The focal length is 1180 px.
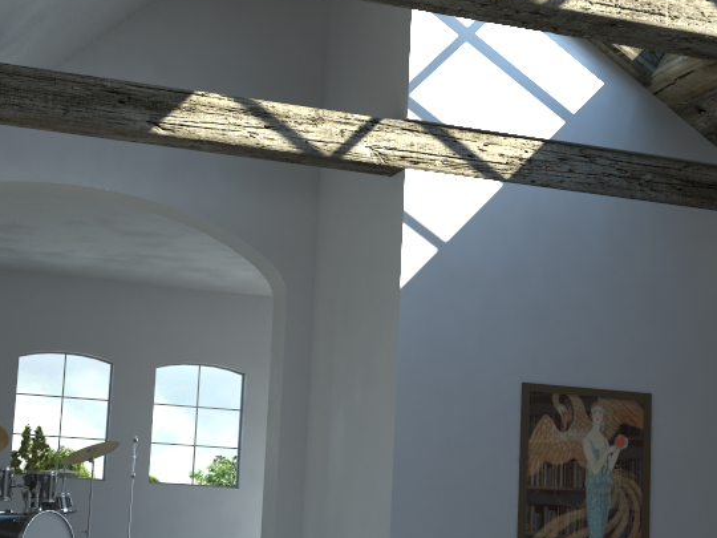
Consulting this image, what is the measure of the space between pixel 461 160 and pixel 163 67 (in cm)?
194

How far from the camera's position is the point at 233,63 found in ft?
23.0

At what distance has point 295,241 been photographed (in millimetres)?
6976

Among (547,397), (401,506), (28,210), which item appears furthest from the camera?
(28,210)

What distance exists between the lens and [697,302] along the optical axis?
6392 mm

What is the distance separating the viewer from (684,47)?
428 cm

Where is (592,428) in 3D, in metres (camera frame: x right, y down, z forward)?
(1.17, 0.80, 6.04)

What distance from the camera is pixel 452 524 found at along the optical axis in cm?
569

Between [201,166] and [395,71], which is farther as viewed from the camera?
[201,166]

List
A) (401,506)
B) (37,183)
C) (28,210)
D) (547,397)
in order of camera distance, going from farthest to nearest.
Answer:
(28,210), (37,183), (547,397), (401,506)

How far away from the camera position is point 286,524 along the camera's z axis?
669cm

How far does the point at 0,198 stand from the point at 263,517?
3.21m

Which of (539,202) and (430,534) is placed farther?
(539,202)

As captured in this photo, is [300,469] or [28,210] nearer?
[300,469]

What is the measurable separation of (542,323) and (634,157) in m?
1.06

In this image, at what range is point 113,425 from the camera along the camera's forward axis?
11.5m

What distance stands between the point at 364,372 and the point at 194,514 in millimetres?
6122

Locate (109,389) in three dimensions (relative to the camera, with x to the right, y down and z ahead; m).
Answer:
(-2.50, 1.21, 11.62)

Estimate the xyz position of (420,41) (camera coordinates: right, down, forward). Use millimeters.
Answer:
(300, -1129, 6025)

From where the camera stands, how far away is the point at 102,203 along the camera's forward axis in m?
8.42

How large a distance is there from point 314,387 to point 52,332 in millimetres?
5383

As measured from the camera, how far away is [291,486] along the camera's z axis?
673 cm

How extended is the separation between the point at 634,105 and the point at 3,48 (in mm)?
3252
